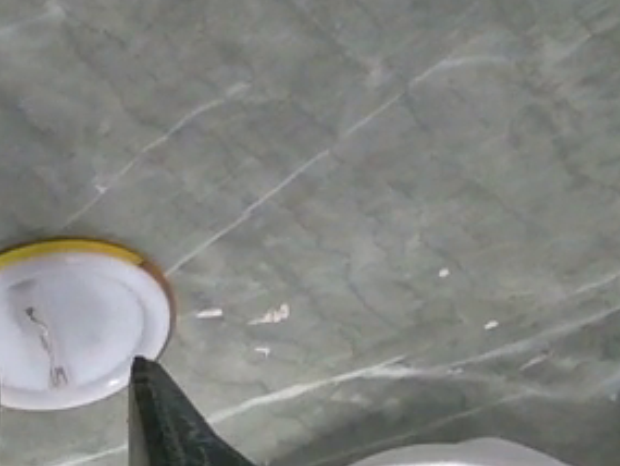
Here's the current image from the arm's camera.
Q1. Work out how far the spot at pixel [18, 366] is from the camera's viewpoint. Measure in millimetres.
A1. ~166 millimetres

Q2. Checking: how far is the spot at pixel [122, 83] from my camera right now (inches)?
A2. ~5.3 inches

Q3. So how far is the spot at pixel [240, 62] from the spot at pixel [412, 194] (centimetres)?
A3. ~4.5 centimetres

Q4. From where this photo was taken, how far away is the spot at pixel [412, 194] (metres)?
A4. ~0.171 metres

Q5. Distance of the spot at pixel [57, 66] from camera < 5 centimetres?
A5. no

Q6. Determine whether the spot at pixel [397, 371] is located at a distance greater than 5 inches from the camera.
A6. yes

